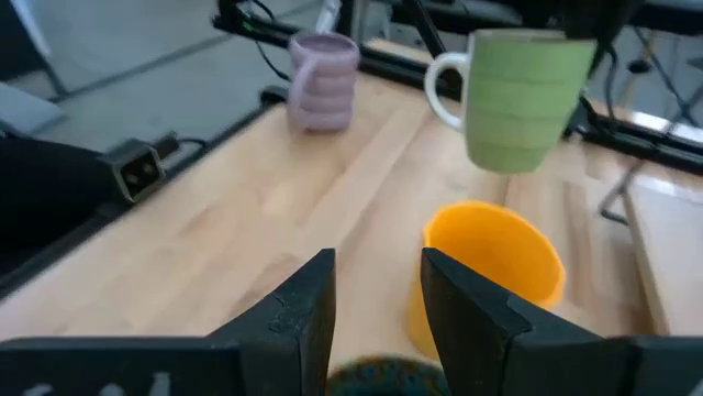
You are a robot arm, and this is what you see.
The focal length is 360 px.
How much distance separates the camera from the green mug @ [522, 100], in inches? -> 10.3 inches
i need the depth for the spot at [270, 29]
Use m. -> 0.708 meters
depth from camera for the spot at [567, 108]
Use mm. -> 266 millimeters
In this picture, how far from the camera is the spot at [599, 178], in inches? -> 18.8 inches
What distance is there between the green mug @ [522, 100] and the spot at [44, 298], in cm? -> 39.3 centimeters
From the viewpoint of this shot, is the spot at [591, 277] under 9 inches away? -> no
